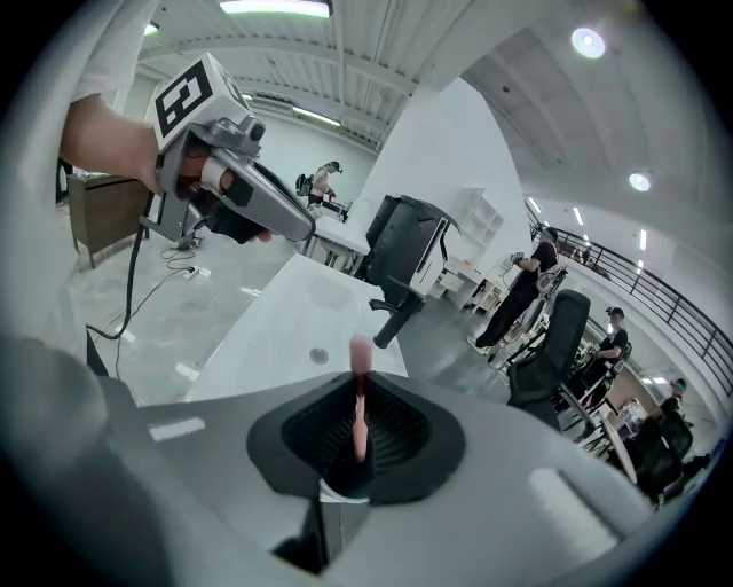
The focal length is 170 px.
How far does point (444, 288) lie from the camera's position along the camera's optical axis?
2.687 metres

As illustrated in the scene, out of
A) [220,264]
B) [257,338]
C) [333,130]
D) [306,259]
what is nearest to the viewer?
[257,338]

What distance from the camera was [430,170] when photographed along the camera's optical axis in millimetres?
2129

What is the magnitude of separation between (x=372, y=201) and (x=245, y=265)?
157.1 cm

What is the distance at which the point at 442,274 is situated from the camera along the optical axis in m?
2.395

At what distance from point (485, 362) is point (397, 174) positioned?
92.13 inches

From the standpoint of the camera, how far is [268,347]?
305mm

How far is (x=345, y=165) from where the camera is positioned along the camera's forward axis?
409.7 cm

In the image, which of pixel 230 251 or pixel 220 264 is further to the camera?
pixel 230 251

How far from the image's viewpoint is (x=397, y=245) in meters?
1.556

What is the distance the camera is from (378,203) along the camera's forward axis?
1747mm

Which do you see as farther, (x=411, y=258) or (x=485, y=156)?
(x=485, y=156)

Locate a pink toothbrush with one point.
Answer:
(360, 358)

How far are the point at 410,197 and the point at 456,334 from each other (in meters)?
1.696

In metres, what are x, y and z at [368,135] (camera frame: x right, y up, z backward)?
(0.103, 3.812, -3.501)

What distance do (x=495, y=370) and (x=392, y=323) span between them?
2108 millimetres

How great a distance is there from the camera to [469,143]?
194.6cm

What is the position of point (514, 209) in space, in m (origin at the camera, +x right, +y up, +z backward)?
(2.859, 1.515, -2.513)
